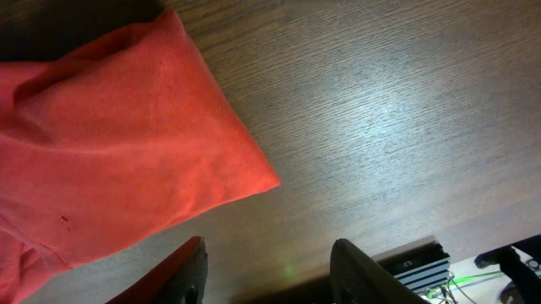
(1) Which of the two, pixel x=226, y=140 or pixel x=422, y=150, is further from the camera? Tell me briefly.
Solution: Between pixel x=226, y=140 and pixel x=422, y=150, the more distant from the lens is pixel x=422, y=150.
(2) I need to know if pixel x=423, y=249 is closer than 65cm to the camera.
Solution: yes
(3) What is the depth value of pixel x=301, y=254, in cm? A rough figure will do. Tell me briefly.
Solution: The distance from the camera to pixel x=301, y=254 is 32cm.
(4) Can you tell how far pixel x=327, y=75 is from the camera, in cm? A rough figure will do. Tell me briefly.
Solution: The distance from the camera to pixel x=327, y=75 is 21cm.
(5) I'd like the distance from the camera to pixel x=328, y=189. Report lengths in cm. A rough figure will do. Tell me briefly.
Solution: The distance between the lens and pixel x=328, y=189 is 27cm.
(6) Where along the depth axis is pixel x=303, y=230, counting from the camera, in cm? A rough figure will do. Tell me briefly.
Solution: In this image, the depth of pixel x=303, y=230 is roughly 30cm.
